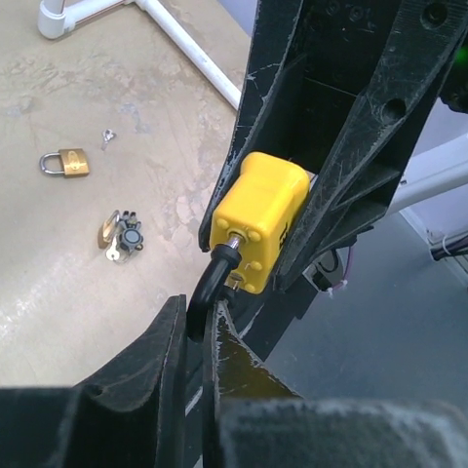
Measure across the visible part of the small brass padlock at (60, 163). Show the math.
Physical span ≈ 5.7 cm
Opposite edges: (40, 166), (86, 161)
Apparent span = √((86 − 40)² + (166 − 161)²) = 46 px
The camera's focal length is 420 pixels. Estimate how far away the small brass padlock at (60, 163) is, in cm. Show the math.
Distance = focal length × physical span / apparent span = 420 × 5.7 / 46 = 52.0 cm
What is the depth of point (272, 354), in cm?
60.3
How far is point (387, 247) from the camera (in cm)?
79.7
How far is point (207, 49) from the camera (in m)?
0.753
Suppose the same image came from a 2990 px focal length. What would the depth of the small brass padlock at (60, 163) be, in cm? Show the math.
Distance = focal length × physical span / apparent span = 2990 × 5.7 / 46 = 370.5 cm
